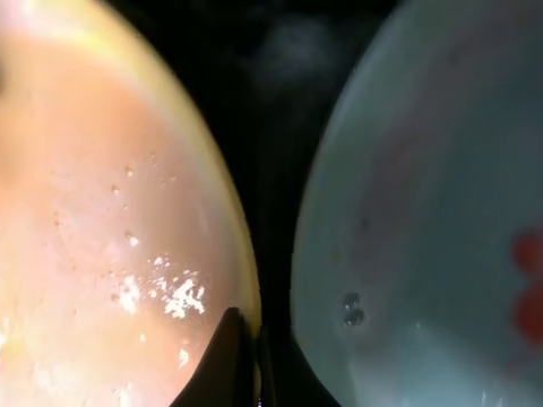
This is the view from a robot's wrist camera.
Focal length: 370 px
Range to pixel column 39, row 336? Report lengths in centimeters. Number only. 10.9
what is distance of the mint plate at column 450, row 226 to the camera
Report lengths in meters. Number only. 0.091
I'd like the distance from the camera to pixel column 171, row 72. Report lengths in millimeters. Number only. 90
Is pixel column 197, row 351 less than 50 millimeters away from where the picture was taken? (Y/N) N
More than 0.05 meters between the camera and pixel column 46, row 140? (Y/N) Y
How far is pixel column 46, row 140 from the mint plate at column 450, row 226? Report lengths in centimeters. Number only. 10.9
